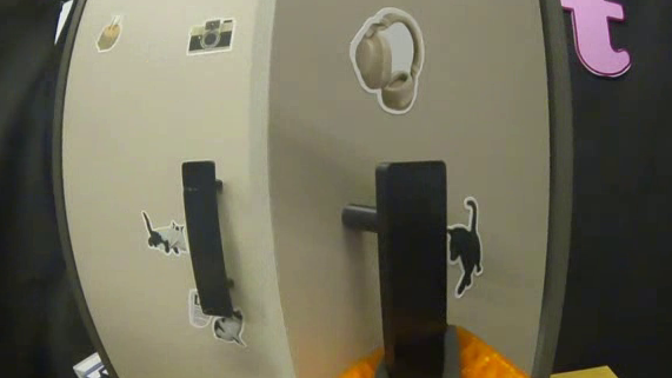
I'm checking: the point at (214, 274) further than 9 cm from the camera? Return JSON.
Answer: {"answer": true}
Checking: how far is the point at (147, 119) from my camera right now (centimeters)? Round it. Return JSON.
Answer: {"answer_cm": 14}
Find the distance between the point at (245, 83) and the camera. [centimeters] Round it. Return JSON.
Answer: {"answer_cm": 13}
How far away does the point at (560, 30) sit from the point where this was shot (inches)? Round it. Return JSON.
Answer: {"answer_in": 5}
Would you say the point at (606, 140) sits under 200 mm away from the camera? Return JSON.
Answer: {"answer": false}
